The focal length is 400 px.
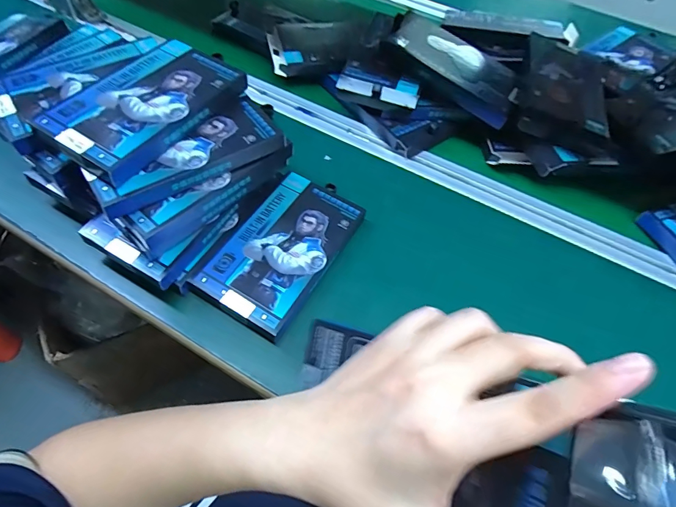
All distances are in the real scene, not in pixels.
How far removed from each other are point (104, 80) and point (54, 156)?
7.9 cm

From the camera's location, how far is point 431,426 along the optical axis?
6.63 inches

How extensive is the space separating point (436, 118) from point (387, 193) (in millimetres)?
122

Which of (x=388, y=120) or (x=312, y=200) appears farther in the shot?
(x=388, y=120)

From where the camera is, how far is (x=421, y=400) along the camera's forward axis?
6.96 inches

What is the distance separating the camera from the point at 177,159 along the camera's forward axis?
31.7 centimetres

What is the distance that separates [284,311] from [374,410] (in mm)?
161

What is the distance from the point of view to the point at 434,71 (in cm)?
46.7

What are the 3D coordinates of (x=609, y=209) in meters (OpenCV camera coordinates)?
(0.301, -0.048, 0.480)

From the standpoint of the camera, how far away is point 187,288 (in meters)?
0.338

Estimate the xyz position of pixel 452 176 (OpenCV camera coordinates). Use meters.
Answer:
(0.128, -0.087, 0.478)

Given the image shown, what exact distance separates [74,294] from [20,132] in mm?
549

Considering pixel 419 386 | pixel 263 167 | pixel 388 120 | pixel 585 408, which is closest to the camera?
pixel 585 408

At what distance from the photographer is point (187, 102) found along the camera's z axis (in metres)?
0.334

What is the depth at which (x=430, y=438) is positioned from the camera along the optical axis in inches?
6.55

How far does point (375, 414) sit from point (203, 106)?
29.1cm

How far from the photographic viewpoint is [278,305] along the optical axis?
33.3 cm

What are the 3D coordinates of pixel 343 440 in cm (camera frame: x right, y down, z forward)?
(0.2, 8.9, 18.4)

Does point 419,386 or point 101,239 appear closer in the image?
point 419,386

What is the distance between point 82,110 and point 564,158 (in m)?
0.466

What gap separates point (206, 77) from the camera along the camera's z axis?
0.354m

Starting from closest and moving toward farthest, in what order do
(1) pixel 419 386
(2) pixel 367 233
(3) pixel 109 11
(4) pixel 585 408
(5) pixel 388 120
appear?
(4) pixel 585 408 → (1) pixel 419 386 → (2) pixel 367 233 → (5) pixel 388 120 → (3) pixel 109 11

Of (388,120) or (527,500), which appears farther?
(388,120)
